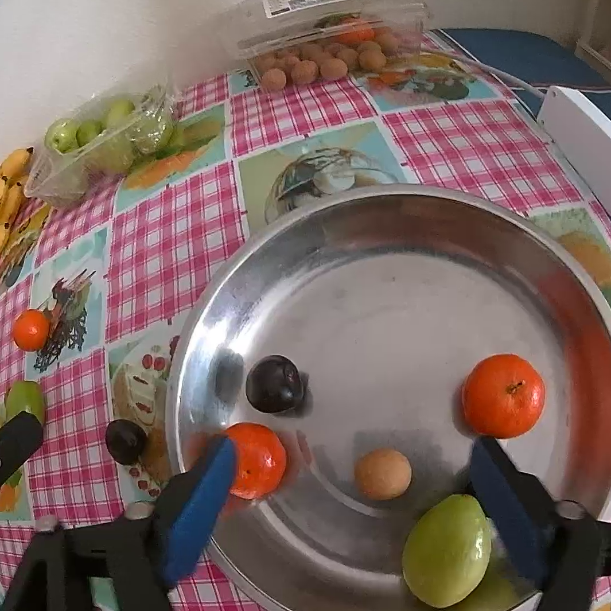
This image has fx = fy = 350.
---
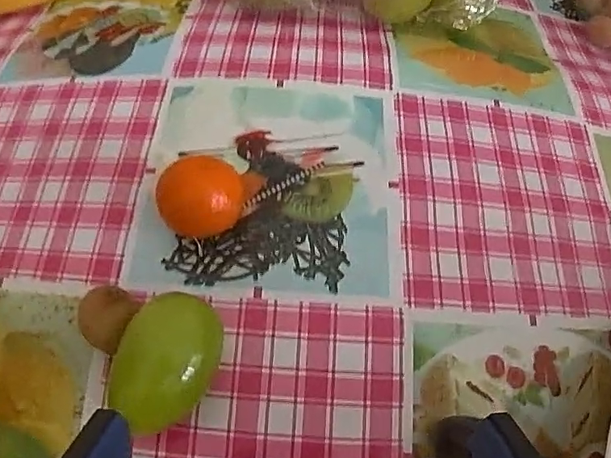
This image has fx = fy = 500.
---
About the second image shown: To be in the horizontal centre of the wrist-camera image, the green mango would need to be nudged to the right.
